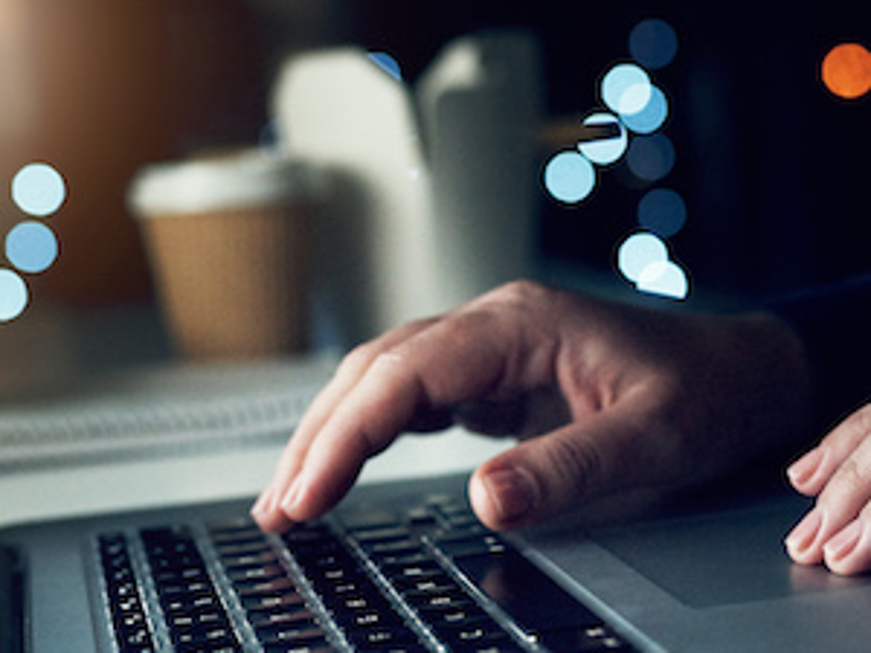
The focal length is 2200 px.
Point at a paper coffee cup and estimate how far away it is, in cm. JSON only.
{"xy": [233, 251], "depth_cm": 98.2}
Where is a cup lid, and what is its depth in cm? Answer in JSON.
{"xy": [222, 181], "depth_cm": 96.0}
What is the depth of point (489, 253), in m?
0.997
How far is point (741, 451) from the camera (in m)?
0.655
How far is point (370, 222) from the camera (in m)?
1.017
